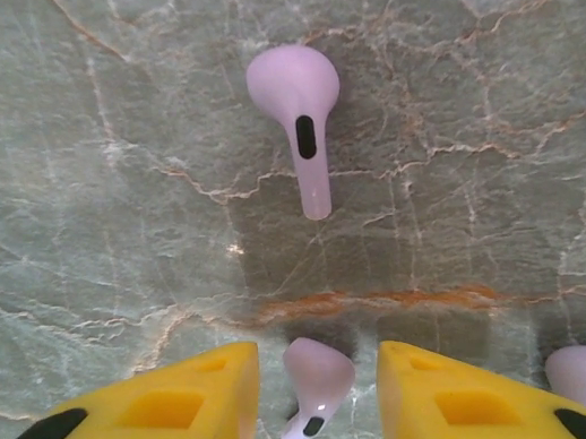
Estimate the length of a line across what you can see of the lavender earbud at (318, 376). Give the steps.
True size ≈ 1.9 cm
Edges: (317, 434), (319, 341)
Size in the image = sqrt((319 - 317)^2 + (434 - 341)^2) = 93 px
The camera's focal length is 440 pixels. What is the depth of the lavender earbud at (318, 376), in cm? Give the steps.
Distance = focal length * true size / size in the image = 440 * 1.9 / 93 = 9.0 cm
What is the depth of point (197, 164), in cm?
9.4
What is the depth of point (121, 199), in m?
0.100
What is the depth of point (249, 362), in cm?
8.2
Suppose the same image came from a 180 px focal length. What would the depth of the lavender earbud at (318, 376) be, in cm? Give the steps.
Distance = focal length * true size / size in the image = 180 * 1.9 / 93 = 3.7 cm
